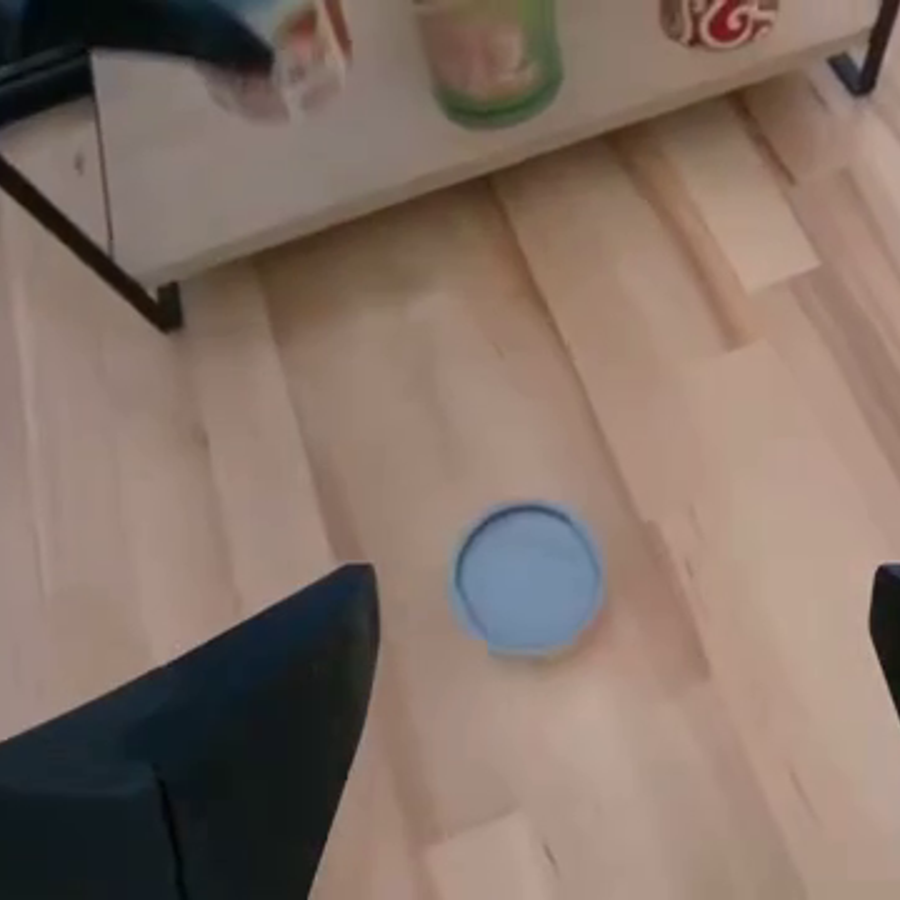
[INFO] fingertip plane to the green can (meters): 0.303
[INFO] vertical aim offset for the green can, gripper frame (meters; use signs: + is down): -0.099
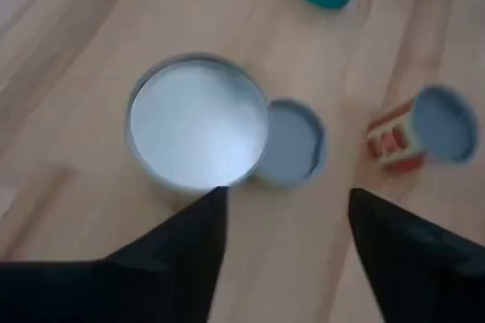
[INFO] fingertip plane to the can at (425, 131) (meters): 0.129
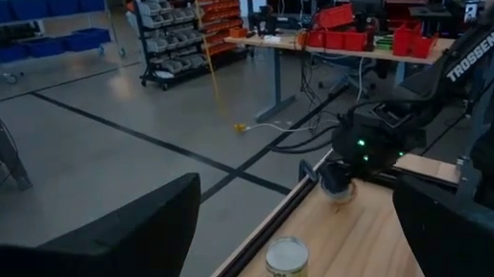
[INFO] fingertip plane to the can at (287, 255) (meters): 0.283
